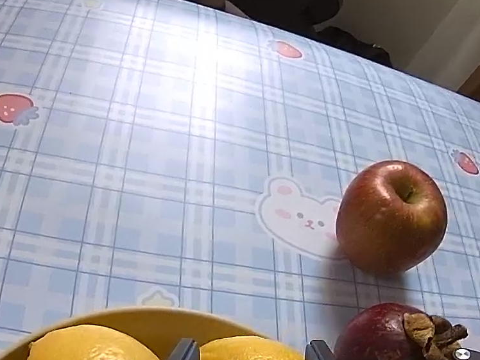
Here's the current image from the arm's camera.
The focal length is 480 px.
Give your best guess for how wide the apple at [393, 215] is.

About 6.3 cm

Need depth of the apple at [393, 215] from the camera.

About 23.6 cm

